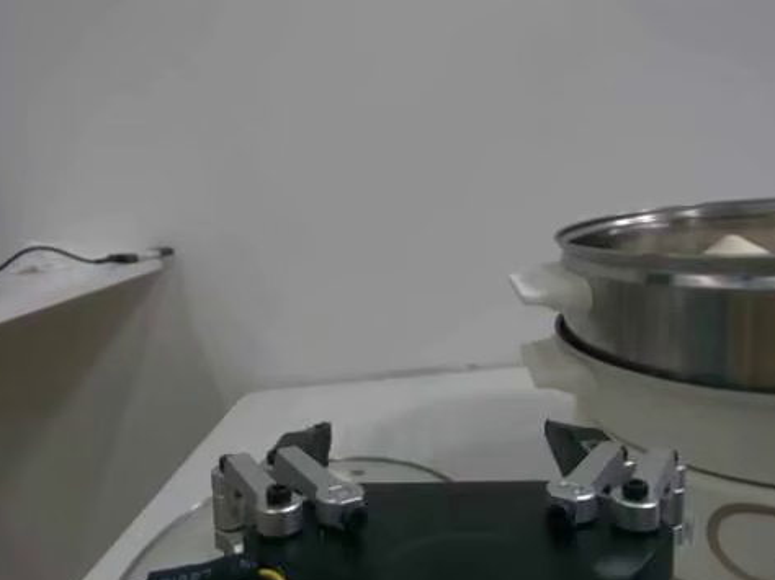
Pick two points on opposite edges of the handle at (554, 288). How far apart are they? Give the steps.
Actual span ≈ 5.3 cm
Edge pixels: (514, 288), (591, 288)
Span in pixels = 591 − 514 = 77 px
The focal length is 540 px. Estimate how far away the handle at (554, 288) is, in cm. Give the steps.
Distance = focal length × actual span ÷ span in pixels = 540 × 5.3 ÷ 77 = 37.2 cm
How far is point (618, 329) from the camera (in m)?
0.324
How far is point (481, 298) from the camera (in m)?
0.750
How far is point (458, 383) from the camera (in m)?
0.726
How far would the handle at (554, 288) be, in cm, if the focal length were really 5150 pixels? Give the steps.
Distance = focal length × actual span ÷ span in pixels = 5150 × 5.3 ÷ 77 = 354.5 cm
